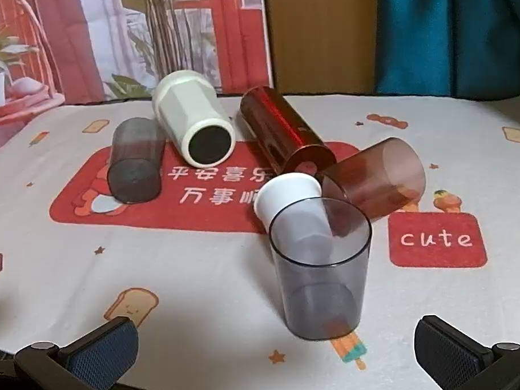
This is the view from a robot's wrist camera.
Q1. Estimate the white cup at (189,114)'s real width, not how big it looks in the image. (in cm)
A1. 7.2 centimeters.

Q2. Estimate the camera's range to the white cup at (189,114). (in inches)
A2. 18.7 inches.

